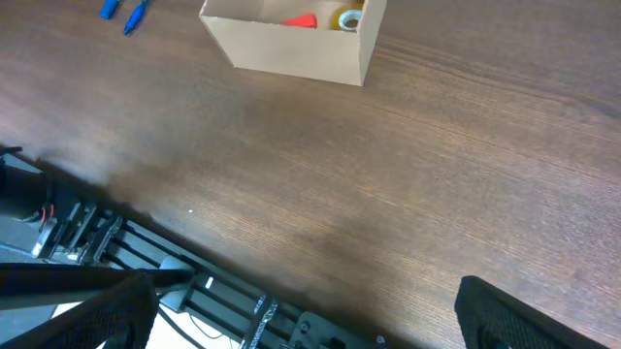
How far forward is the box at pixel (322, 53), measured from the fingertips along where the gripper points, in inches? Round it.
The box at pixel (322, 53): 12 inches.
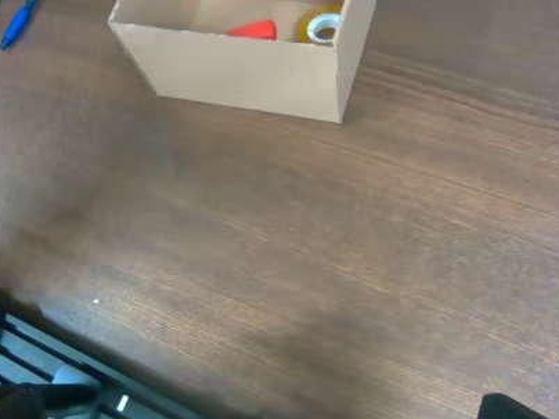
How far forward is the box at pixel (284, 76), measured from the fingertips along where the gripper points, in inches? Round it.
The box at pixel (284, 76): 12 inches.
